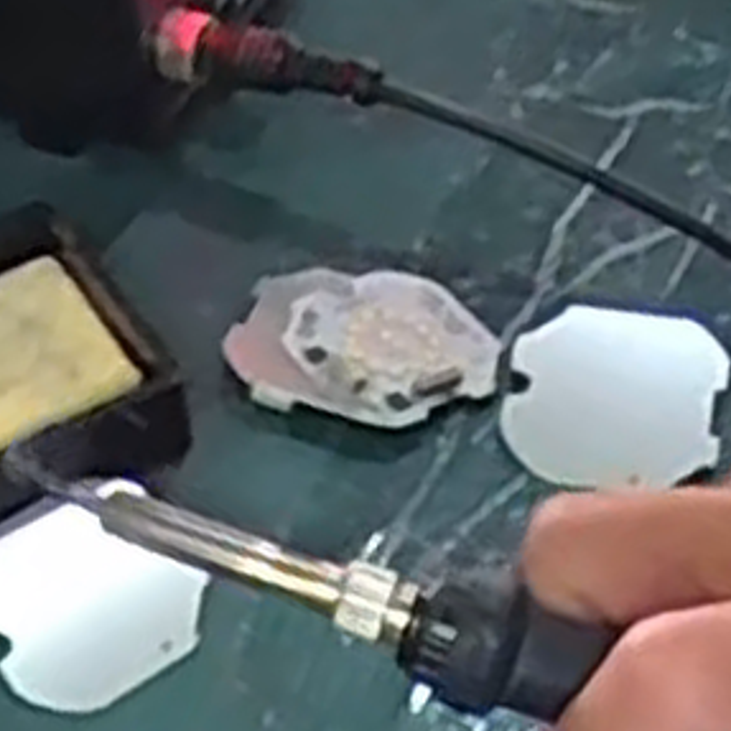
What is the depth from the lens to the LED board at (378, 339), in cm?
43.5
